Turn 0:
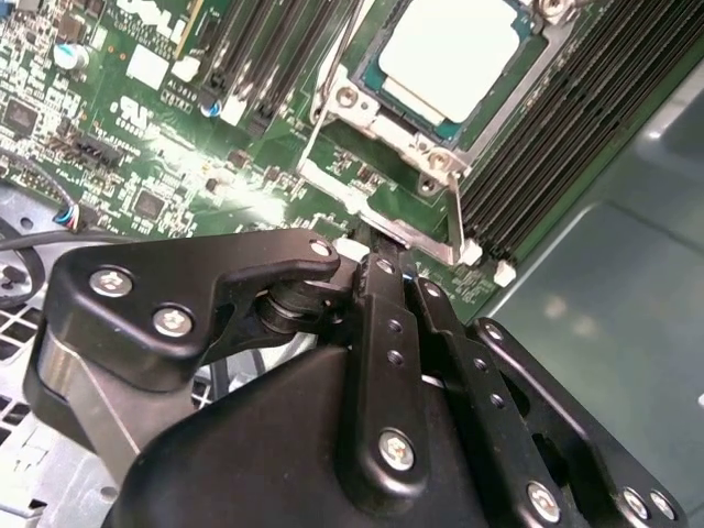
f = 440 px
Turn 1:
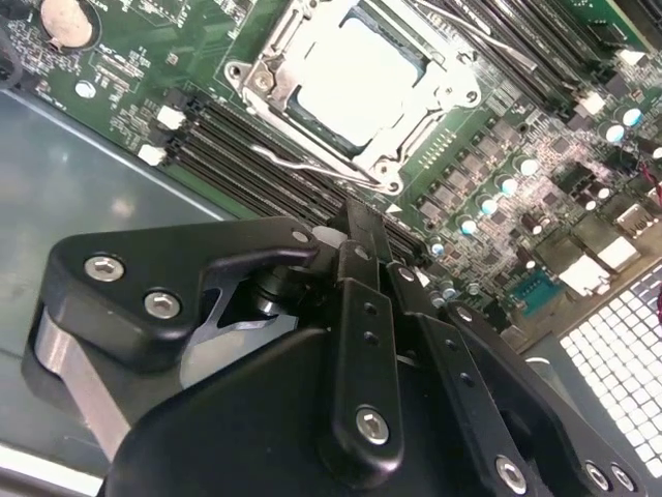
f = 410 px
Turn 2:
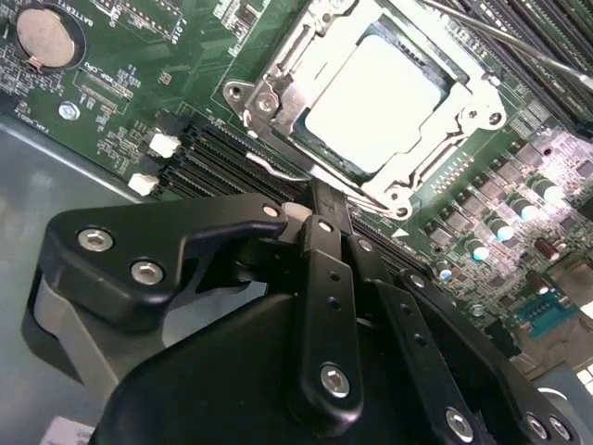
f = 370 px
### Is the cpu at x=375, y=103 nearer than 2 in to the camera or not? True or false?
false

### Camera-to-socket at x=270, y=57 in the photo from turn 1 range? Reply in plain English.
Roughly 7.0 in from the viewpoint.

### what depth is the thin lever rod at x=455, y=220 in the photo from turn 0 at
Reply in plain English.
The thin lever rod at x=455, y=220 in the photo from turn 0 sits about 7.6 in away.

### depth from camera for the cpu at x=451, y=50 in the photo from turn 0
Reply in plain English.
The camera is 6.5 in from the cpu at x=451, y=50 in the photo from turn 0.

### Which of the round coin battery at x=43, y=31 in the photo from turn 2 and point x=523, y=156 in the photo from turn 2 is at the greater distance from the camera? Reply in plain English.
Point x=523, y=156 in the photo from turn 2.

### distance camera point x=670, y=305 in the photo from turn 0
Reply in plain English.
5.6 in, roughly.

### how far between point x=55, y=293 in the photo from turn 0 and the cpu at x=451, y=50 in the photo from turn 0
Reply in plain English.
roughly 6.1 in

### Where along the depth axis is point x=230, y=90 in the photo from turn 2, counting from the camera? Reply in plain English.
Its depth is about 5.9 in.

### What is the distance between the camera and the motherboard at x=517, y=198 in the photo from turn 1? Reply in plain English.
Close to 8.7 in.

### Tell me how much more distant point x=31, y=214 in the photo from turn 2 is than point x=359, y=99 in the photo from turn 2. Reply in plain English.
My estimate is 1.1 in.

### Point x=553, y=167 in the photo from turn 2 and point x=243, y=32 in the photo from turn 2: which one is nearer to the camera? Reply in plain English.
The nearer one is point x=243, y=32 in the photo from turn 2.

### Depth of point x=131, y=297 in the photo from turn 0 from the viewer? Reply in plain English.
The camera is 2.7 in from point x=131, y=297 in the photo from turn 0.

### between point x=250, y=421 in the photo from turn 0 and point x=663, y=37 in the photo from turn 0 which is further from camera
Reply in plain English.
I'd go with point x=663, y=37 in the photo from turn 0.

